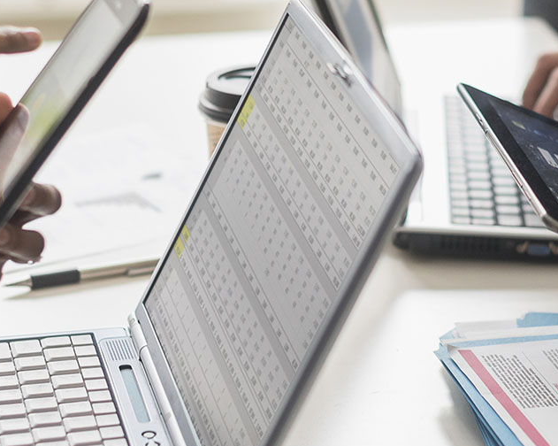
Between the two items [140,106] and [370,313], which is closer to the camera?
[370,313]

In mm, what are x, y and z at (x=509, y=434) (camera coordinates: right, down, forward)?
(145, 133, 686)

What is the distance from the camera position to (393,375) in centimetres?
80

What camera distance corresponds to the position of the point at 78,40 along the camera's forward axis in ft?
2.44

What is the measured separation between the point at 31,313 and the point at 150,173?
0.27 m

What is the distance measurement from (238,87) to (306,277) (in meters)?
0.36

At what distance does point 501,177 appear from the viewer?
1067mm

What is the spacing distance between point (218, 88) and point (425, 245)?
0.23m

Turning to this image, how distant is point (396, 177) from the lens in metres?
0.53

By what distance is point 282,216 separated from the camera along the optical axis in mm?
633

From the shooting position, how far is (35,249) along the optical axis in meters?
0.86

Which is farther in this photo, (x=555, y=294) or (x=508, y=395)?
(x=555, y=294)

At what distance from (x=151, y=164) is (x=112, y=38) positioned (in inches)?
18.2

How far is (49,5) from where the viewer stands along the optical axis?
10.4 feet

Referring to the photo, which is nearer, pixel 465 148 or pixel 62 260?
pixel 62 260

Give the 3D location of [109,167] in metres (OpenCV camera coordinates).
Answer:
(-0.17, -0.06, 1.11)

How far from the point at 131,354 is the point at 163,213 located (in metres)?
0.28

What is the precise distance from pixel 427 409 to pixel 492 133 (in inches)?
8.0

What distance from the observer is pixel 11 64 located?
1.36m

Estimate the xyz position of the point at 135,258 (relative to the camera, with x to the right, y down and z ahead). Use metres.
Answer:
(-0.12, 0.03, 0.94)

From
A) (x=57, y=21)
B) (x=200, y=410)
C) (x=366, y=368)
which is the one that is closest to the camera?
(x=200, y=410)

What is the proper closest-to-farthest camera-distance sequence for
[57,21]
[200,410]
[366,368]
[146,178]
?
[200,410] → [366,368] → [146,178] → [57,21]

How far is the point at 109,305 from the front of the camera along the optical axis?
35.0 inches
